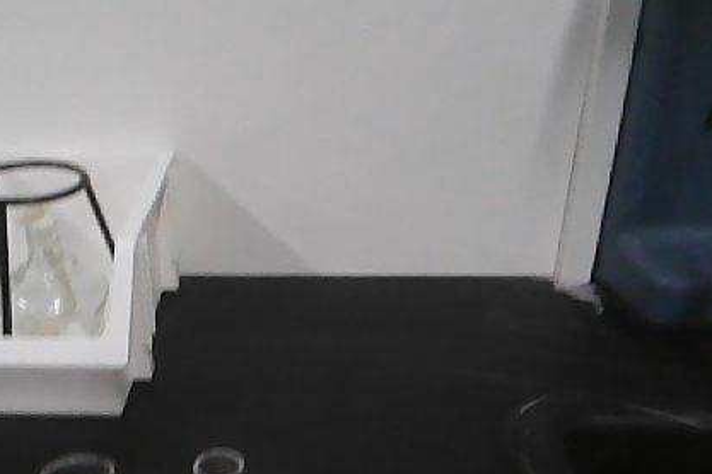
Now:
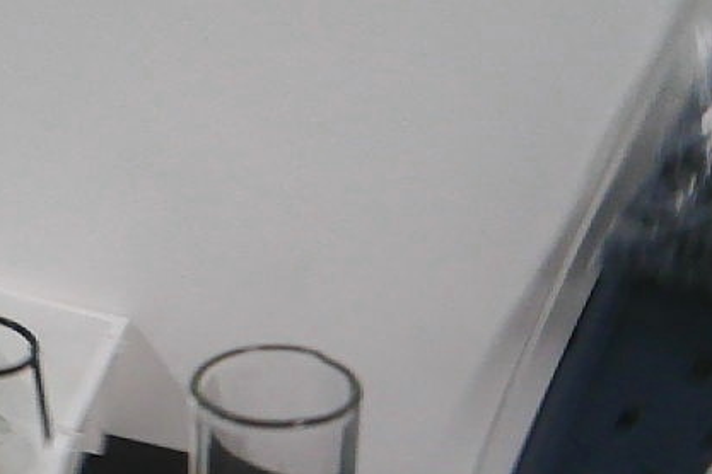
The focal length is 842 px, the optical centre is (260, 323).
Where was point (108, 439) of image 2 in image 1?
[180, 277]
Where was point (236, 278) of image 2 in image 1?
[268, 75]
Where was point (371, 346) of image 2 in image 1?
[424, 115]
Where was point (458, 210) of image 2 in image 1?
out of view
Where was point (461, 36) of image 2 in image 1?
out of view
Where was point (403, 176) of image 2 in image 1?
out of view
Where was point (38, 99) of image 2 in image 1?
out of view
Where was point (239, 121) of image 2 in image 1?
out of view
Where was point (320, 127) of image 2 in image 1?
out of view
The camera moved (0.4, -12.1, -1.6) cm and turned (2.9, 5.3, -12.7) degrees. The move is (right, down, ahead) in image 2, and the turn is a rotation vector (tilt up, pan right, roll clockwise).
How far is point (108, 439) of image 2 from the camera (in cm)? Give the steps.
Same point in image 1: (180, 277)
Lens distortion: small
Corrected for the turn = (180, 277) rotated by (-2.9, -5.3, 12.7) degrees = (109, 294)
Disparity in y = 294 - 439 = -145 px
Pixels from centre = 294 - 323 = -29 px
Depth = (focal length * move down - pixels from centre * move ahead) / disparity = (842 * (-12.1) - (-29) * (-1.6)) / (-145) = (-10188.2 - 46.4) / (-145) = -10234.6 / (-145) = 70.6 cm
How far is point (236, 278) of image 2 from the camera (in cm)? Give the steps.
Same point in image 1: (268, 75)
Lens distortion: small
Corrected for the turn = (268, 75) rotated by (-2.9, -5.3, 12.7) degrees = (240, 119)
Disparity in y = 119 - 278 = -159 px
Pixels from centre = 119 - 323 = -204 px
Depth = (focal length * move down - pixels from centre * move ahead) / disparity = (842 * (-12.1) - (-204) * (-1.6)) / (-159) = (-10188.2 - 326.4) / (-159) = -10514.6 / (-159) = 66.1 cm
